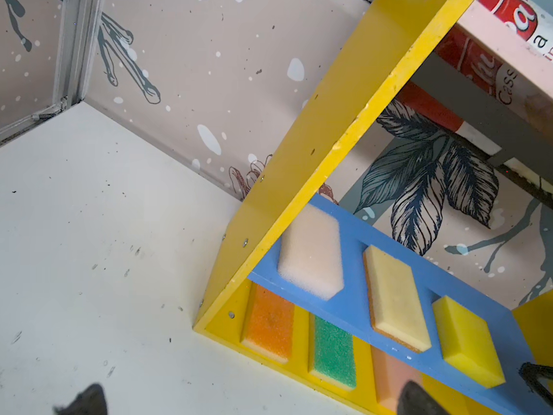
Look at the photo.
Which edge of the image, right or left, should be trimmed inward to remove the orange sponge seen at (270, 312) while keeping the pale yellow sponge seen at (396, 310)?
left
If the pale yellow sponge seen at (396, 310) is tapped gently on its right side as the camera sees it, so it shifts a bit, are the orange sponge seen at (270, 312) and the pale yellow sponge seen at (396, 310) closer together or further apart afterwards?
closer together
